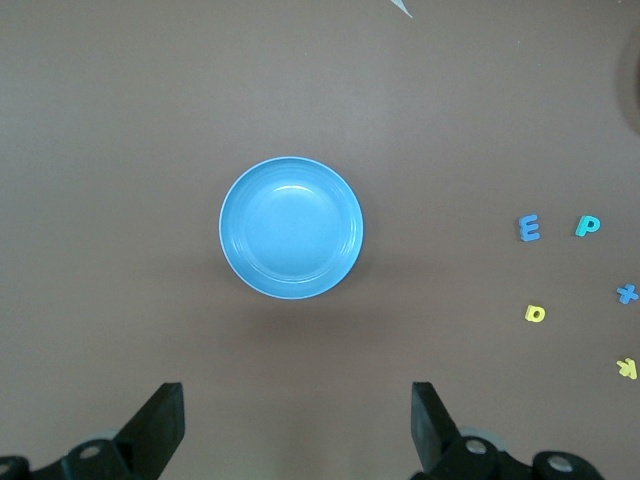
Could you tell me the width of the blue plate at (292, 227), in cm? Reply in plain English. Width-wise, the blue plate at (292, 227) comes in at 19.5 centimeters.
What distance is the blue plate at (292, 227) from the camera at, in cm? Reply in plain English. The blue plate at (292, 227) appears at a camera distance of 54.9 centimeters.
